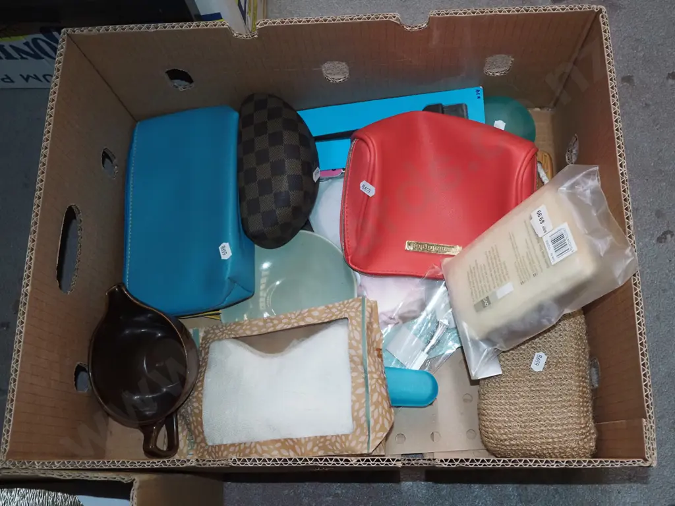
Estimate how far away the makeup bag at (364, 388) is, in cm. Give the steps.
Endpoints: (179, 411), (393, 411)
True size ≈ 21.4 cm
Size in pixels = 393 − 179 = 214 px
Focal length ≈ 700 px
Depth = focal length × true size / size in pixels = 700 × 21.4 / 214 = 70.0 cm
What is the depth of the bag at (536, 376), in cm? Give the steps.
Endpoints: (576, 310), (576, 458)
True size ≈ 14.7 cm
Size in pixels = 458 − 310 = 148 px
Depth = focal length × true size / size in pixels = 700 × 14.7 / 148 = 69.5 cm
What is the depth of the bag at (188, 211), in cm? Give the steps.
Endpoints: (167, 114), (192, 315)
True size ≈ 22.0 cm
Size in pixels = √((192 − 167)² + (315 − 114)²) = 203 px
Depth = focal length × true size / size in pixels = 700 × 22.0 / 203 = 75.9 cm
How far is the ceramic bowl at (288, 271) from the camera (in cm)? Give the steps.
Endpoints: (220, 314), (357, 284)
True size ≈ 15.0 cm
Size in pixels = √((357 − 220)² + (314 − 284)²) = 140 px
Depth = focal length × true size / size in pixels = 700 × 15.0 / 140 = 75.0 cm
